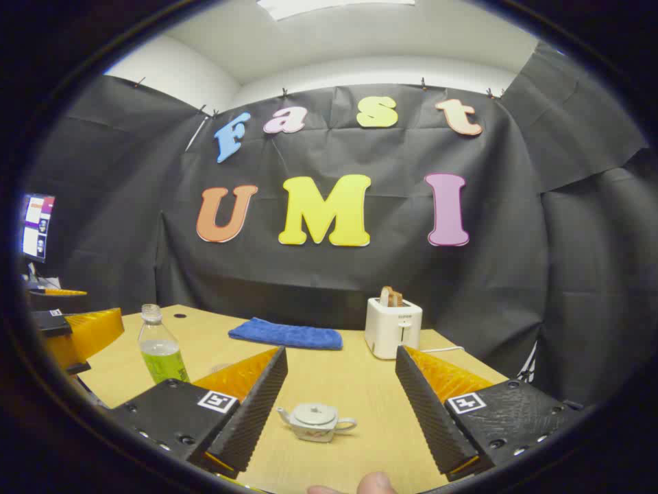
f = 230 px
Question: Checking: how far is the surface at column 437, row 168 from my camera right now in centimetres?
Answer: 72.8 centimeters

Question: So how far away from us is the toaster at column 393, row 326 in this picture in centimetres?
Answer: 50.1 centimeters

Question: how far apart the towel at column 286, row 336 and the toaster at column 393, row 326
Report lengths in centimetres.
Answer: 32.3 centimeters

Question: How distant is the surface at column 469, row 236 from the surface at column 377, row 97 in centimetres?
Answer: 90.1 centimeters

Question: Find the distance between the towel at column 286, row 336 and the camera. Report lengths in centimetres.
Answer: 61.0 centimeters

Question: What depth would a depth sensor at the camera report for the surface at column 291, row 286 in centimetres?
Answer: 78.3 centimeters

Question: How far is the surface at column 229, row 324 away from the surface at column 338, row 358 in centimetres?
Answer: 43.2 centimeters

Question: What's the camera's distance to the surface at column 377, row 97 in centimetres?
Answer: 86.4 centimeters

